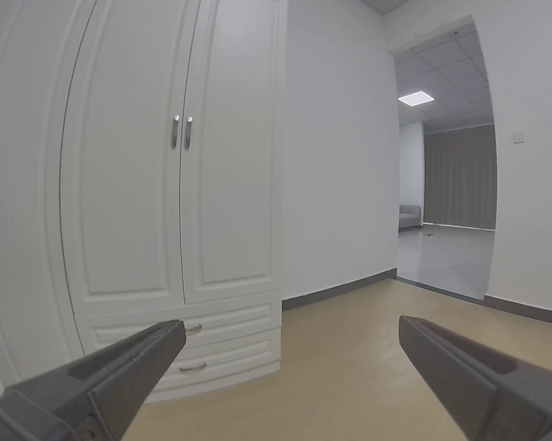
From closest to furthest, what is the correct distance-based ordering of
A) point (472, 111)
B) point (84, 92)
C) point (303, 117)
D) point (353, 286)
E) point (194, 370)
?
point (84, 92), point (194, 370), point (303, 117), point (353, 286), point (472, 111)

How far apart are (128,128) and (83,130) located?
0.15 metres

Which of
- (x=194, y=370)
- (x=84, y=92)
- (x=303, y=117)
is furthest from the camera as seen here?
(x=303, y=117)

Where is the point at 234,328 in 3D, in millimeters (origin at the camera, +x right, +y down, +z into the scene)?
(-168, 435, 892)

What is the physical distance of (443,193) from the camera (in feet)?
15.42

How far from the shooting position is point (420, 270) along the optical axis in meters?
2.38

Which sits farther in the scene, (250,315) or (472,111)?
(472,111)

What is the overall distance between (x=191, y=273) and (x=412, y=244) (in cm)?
383.0

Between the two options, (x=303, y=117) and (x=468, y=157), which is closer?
(x=303, y=117)

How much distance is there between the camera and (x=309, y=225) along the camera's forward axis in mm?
1676

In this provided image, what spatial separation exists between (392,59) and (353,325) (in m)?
2.60

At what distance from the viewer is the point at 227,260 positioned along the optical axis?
855 millimetres

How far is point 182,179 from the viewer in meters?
0.75

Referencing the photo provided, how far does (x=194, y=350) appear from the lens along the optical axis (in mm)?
821

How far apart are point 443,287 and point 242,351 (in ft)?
6.42

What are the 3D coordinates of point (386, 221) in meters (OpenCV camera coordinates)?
(1.066, 0.018, 2.111)

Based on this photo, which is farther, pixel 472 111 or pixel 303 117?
pixel 472 111

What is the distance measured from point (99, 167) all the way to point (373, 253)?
211.6 cm

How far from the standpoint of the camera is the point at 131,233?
0.69m

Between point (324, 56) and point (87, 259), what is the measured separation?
6.560 feet

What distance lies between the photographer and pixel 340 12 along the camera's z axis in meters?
1.62

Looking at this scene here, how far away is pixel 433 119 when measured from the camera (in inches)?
174.56

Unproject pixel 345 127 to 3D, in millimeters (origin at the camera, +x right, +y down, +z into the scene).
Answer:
(560, -752, 1741)
